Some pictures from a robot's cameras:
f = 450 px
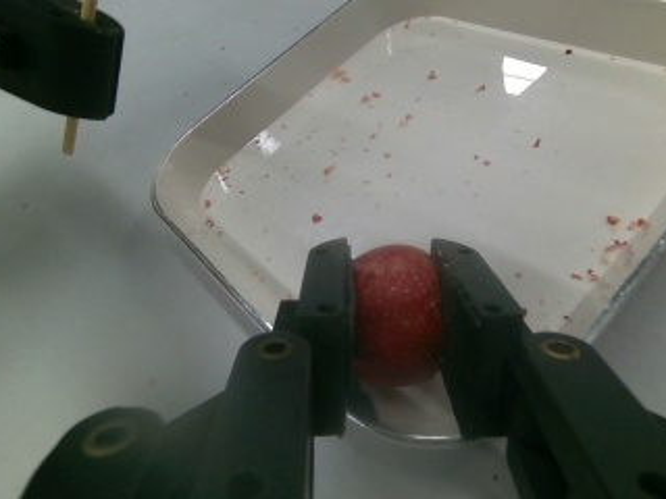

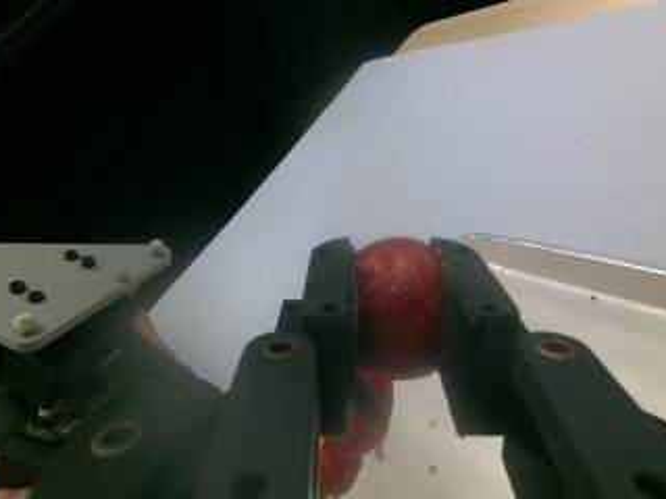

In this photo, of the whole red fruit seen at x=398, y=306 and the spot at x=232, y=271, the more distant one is the spot at x=232, y=271.
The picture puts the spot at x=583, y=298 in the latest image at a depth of 20.3 cm.
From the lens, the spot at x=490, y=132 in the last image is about 33.1 cm away.
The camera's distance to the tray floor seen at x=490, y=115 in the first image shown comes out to 14.9 cm.
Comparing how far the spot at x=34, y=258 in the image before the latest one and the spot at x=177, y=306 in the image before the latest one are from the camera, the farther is the spot at x=34, y=258 in the image before the latest one.
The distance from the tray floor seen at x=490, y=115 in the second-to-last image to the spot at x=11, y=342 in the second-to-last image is 19.0 cm.
